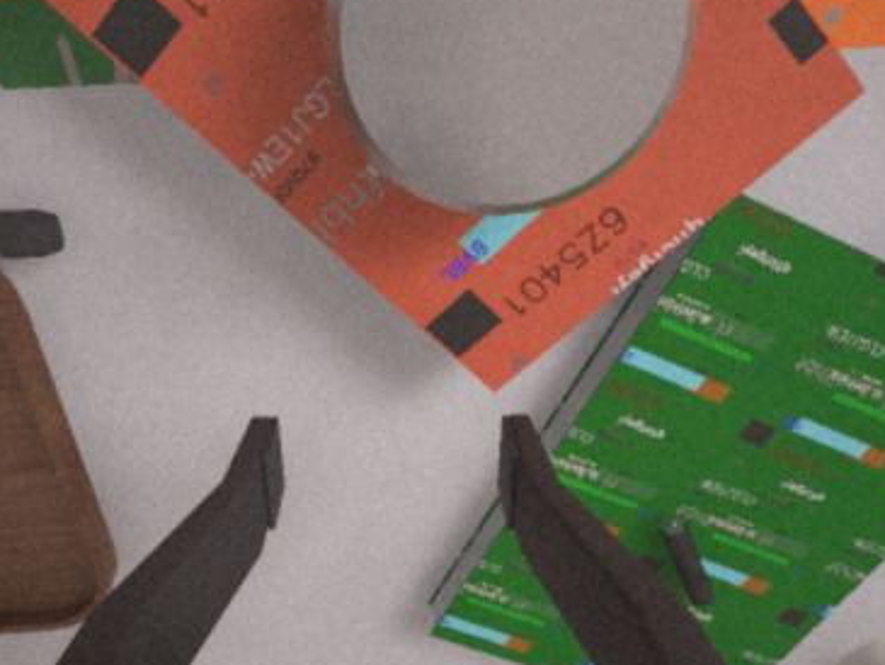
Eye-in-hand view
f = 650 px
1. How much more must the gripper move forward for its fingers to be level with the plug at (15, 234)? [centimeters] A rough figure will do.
I'd say 6 centimeters.
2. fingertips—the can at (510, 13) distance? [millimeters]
116 millimeters from the fingertips.
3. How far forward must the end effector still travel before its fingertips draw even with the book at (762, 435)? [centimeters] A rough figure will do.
Looks like 6 centimeters.
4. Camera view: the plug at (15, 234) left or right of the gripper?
I'm going with left.
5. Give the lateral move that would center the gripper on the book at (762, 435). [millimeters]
About 141 millimeters to the right.
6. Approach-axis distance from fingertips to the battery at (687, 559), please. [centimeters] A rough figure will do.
Around 5 centimeters to go.
